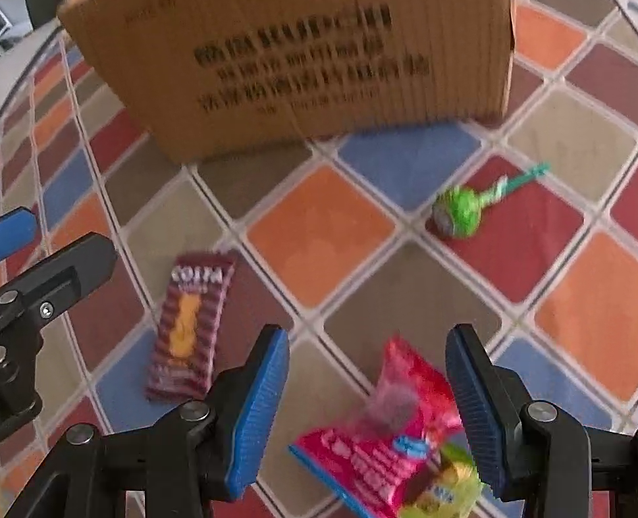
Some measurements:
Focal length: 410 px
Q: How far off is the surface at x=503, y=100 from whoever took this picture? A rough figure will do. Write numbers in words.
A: Twenty centimetres.
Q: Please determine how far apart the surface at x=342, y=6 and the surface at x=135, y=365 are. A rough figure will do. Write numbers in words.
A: Twenty-three centimetres.
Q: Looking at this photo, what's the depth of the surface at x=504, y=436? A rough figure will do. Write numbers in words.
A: Seven centimetres.
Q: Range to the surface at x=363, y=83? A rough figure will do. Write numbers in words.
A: Twenty centimetres.
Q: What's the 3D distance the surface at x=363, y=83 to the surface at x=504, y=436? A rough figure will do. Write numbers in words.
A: Nineteen centimetres.
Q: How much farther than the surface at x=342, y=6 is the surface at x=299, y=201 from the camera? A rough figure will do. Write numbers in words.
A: Eight centimetres.
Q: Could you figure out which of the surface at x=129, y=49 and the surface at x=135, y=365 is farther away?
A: The surface at x=135, y=365.
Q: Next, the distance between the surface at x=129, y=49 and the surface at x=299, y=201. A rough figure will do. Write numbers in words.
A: Thirteen centimetres.
